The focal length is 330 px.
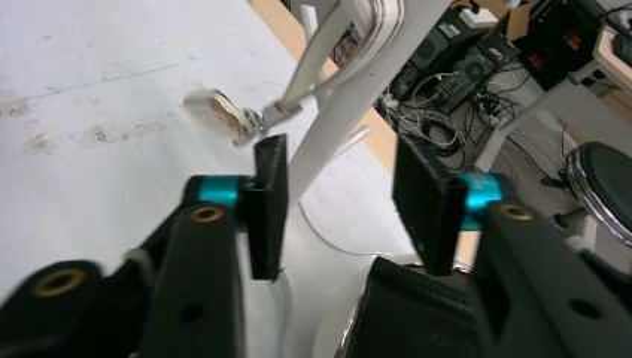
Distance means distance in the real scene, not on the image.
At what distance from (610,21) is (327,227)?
4.308ft

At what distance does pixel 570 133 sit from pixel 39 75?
246.7cm

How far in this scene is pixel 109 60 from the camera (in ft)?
0.965

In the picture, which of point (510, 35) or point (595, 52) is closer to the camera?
point (595, 52)

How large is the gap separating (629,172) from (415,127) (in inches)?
27.84

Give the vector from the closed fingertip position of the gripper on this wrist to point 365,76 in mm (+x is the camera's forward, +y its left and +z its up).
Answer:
(23, -12, 49)

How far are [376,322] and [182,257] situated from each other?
0.427ft

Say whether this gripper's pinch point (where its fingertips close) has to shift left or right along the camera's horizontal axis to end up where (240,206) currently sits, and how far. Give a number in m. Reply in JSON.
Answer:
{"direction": "left", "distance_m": 0.029}

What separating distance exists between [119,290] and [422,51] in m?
1.440

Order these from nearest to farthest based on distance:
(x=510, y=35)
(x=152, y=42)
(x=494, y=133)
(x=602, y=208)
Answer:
(x=152, y=42) → (x=602, y=208) → (x=494, y=133) → (x=510, y=35)

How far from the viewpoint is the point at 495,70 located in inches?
53.17

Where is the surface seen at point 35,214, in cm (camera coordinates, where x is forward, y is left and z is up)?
(21.4, 18.7, -2.4)

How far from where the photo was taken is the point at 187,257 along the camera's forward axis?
61 millimetres

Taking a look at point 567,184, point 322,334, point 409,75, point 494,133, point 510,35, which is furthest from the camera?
point 510,35

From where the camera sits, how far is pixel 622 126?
4.220 ft

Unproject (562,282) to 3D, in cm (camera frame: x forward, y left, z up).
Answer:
(5.3, -4.1, -1.7)

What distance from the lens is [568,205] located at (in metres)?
1.578

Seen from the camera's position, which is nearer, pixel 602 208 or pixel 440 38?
pixel 602 208

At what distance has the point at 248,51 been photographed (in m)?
0.370

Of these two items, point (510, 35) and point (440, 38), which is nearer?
point (440, 38)

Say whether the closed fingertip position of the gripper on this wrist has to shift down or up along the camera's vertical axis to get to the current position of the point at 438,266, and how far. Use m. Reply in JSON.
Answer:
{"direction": "down", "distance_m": 0.018}

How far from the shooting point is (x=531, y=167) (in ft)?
5.317

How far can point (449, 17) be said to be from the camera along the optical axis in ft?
4.328

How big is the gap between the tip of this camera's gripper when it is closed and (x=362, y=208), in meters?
0.211

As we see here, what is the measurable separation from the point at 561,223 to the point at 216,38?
1.088 metres

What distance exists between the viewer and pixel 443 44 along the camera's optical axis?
1247mm

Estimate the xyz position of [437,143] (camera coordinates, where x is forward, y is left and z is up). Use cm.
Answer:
(142.7, -53.7, 15.2)
